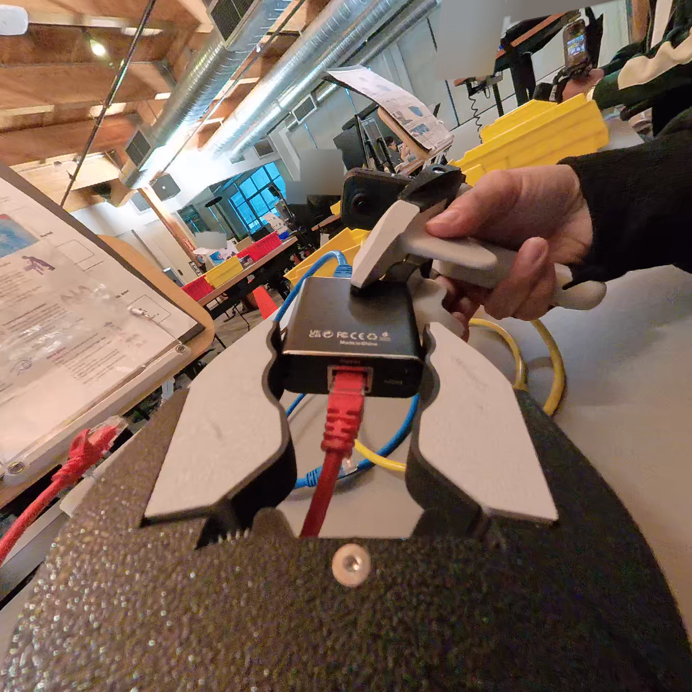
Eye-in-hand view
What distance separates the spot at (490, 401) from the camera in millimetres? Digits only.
84

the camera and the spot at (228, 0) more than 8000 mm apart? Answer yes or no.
no

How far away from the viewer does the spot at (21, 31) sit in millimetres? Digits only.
2555

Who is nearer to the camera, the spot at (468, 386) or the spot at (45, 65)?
spot at (468, 386)

